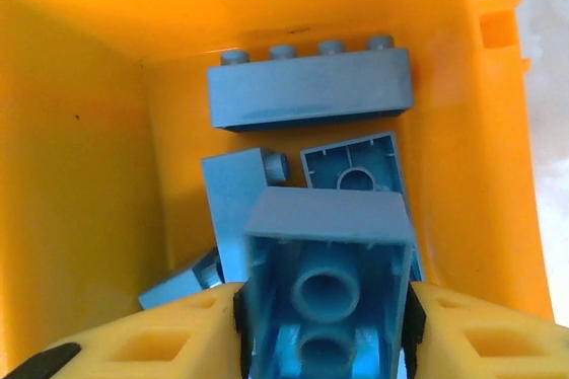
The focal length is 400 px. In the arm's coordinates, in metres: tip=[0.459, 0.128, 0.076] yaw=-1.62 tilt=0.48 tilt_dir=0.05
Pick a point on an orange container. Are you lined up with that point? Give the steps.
Orange container: at (81, 157)
Going straight down, the gripper lands at: (327, 301)
Error right in the picture ≈ -0.072 m
Error up in the picture ≈ 0.035 m
Picture right, in the arm's axes = (cos(yaw), sin(yaw)) = (cos(-1.62), sin(-1.62)) = (-0.049, -0.999)
Picture up, in the arm's axes = (-sin(yaw), cos(yaw)) = (0.999, -0.049)
Move = error right × picture right + error up × picture up = -0.072 × (-0.049, -0.999) + 0.035 × (0.999, -0.049) = (0.038, 0.070) m
Target = tip + move = (0.459, 0.128) + (0.038, 0.070) = (0.497, 0.198) m
Distance to move = √(0.038² + 0.070²) = 0.080 m
Lined up (within 0.02 m)? 0.080 ≥ 0.02, so no
